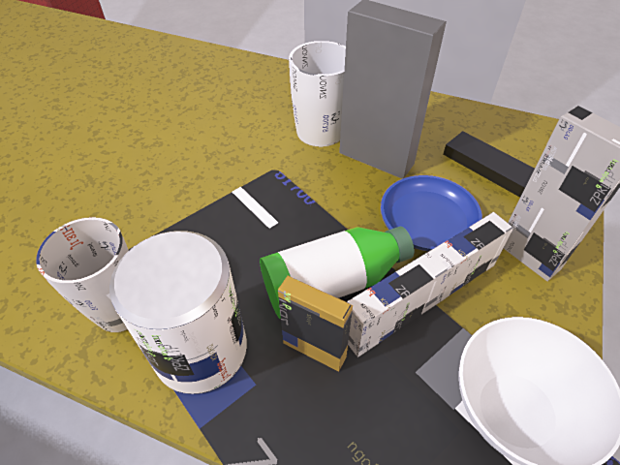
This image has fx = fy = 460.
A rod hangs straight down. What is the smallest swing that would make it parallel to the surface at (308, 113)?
4 deg
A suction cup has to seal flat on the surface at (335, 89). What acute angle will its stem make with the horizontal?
1 deg
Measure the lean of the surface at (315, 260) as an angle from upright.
80 deg
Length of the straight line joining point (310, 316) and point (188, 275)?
9 cm
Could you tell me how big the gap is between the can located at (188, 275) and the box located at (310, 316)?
3 cm
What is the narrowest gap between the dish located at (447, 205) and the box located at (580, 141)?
2 cm
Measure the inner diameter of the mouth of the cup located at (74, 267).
5 cm
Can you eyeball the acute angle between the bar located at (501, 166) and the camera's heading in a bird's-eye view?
45 deg
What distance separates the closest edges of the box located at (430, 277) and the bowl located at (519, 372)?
5 cm
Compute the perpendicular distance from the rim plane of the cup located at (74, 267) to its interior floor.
8 cm
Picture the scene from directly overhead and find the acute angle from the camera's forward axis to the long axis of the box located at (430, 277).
56 deg
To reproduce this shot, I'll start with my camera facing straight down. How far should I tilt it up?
40 deg
